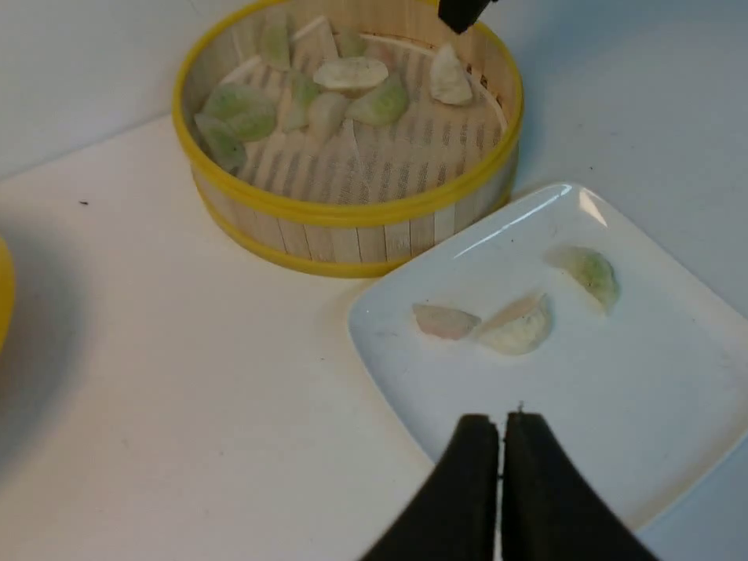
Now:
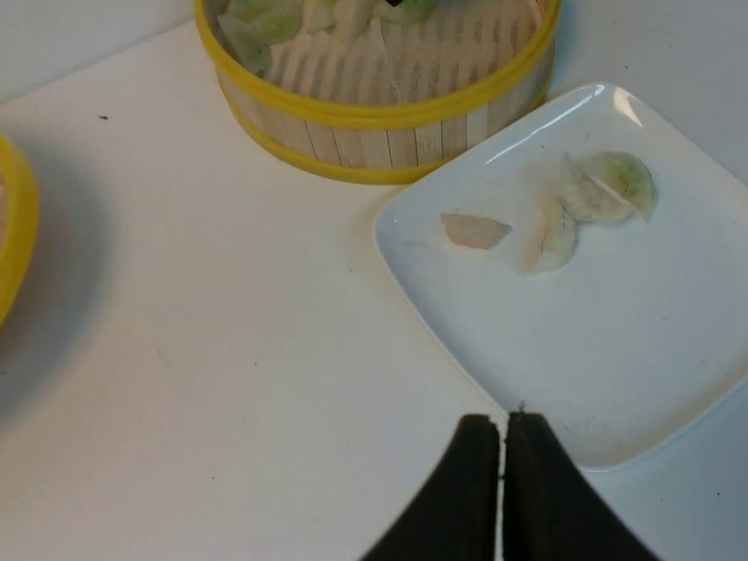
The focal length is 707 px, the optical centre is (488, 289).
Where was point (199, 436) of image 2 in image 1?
[156, 538]
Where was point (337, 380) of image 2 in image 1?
[301, 476]
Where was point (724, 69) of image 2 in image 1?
[680, 170]
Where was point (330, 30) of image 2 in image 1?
[304, 129]
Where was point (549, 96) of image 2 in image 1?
[514, 195]
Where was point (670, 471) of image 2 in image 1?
out of view
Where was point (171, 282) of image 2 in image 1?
[135, 375]
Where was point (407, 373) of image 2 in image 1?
[374, 469]
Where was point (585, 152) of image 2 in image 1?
[550, 247]
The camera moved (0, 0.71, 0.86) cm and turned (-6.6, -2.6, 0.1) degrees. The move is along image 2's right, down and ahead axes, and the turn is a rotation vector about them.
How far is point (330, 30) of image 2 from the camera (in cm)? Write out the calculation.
Same point in image 1: (304, 129)
Lens distortion: small
Without the rotation = (304, 129) rotated by (6.6, 2.6, -0.1) degrees = (332, 43)
Disparity in y = 43 - 30 = 13 px
Pixels from centre = 43 - 289 = -246 px
Depth = (focal length * move down - pixels from centre * move ahead) / disparity = (707 * 0.71 - (-246) * 0.86) / 13 = (501.97 - (-211.56)) / 13 = 713.53 / 13 = 54.9 cm
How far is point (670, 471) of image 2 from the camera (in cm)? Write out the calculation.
Same point in image 1: out of view, so can't triangulate
Estimated depth ≈ 41.5 cm
